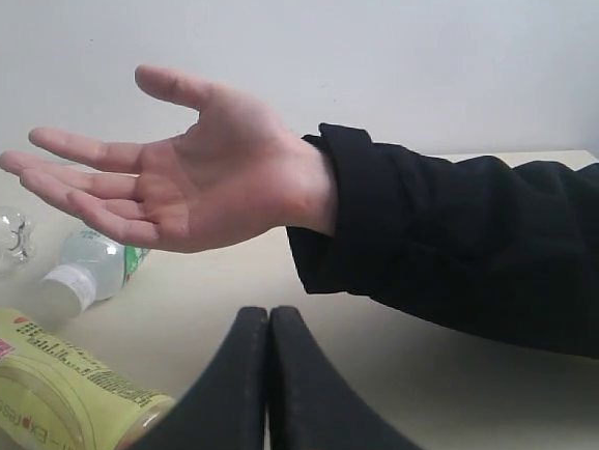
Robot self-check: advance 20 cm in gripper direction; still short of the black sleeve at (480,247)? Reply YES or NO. NO.
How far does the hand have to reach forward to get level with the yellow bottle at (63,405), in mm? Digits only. 122
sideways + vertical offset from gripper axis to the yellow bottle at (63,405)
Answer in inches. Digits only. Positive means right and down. [-4.2, 5.1]
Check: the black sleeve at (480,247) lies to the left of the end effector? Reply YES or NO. NO.
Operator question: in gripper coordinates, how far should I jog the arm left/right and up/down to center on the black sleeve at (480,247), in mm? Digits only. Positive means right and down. [112, 41]
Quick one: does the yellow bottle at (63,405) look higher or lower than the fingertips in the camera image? Lower.
